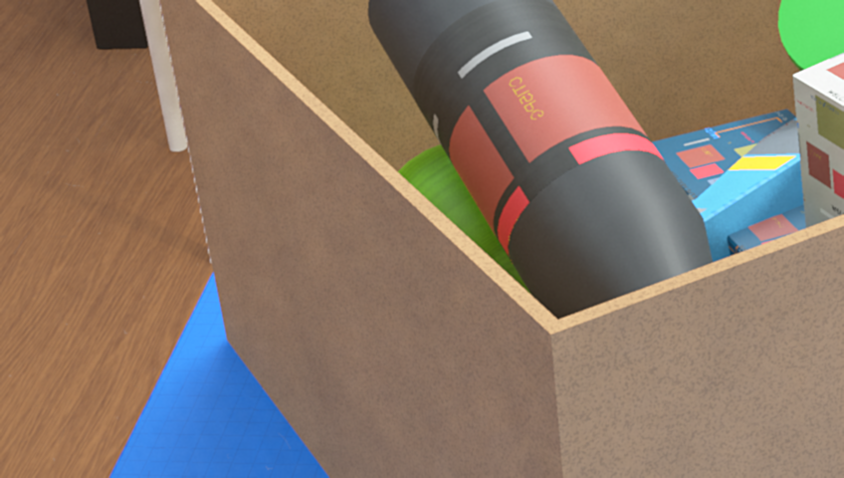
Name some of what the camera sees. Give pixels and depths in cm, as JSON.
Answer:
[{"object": "bottle", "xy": [543, 147], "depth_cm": 56.9}]

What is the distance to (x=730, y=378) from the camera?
45.2 centimetres

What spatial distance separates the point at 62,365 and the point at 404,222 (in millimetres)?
1927

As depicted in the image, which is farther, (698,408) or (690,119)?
(690,119)

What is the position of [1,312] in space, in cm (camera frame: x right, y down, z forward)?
(-58.6, 10.2, 248.6)

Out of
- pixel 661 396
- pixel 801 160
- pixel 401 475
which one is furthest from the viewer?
pixel 801 160

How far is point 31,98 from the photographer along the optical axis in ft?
10.128

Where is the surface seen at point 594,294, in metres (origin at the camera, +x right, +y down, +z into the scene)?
(0.053, 0.017, 0.549)

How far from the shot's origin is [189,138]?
27.29 inches

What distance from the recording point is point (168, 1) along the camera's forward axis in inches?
25.80

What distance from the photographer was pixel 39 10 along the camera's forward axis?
134.98 inches

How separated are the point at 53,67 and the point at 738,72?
8.306 ft

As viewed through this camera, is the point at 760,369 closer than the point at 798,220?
Yes

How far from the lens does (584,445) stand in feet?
1.443

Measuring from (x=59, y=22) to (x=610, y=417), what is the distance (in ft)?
10.007

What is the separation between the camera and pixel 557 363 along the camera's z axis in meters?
0.424

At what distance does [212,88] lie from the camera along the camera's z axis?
0.636 m

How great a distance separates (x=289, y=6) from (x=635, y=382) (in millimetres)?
297
